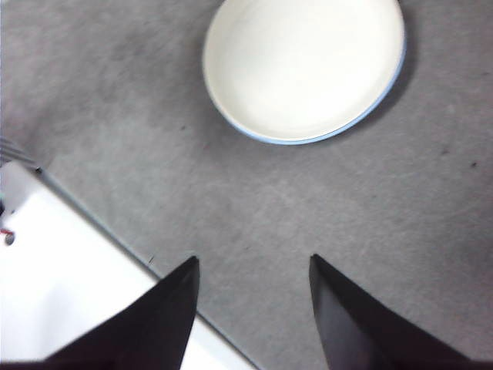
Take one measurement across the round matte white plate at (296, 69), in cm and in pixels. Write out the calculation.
Actual span: about 19.9 cm
Opposite edges: (203, 72), (398, 72)
Span in the image = 398 - 203 = 195 px
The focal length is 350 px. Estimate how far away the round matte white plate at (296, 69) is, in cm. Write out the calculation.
Depth = focal length * actual span / span in the image = 350 * 19.9 / 195 = 35.7 cm
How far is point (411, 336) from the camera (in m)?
0.073
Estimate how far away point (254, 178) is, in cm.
36.6
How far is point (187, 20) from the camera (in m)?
0.456
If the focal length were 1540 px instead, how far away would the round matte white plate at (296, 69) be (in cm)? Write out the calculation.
Depth = focal length * actual span / span in the image = 1540 * 19.9 / 195 = 157.2 cm
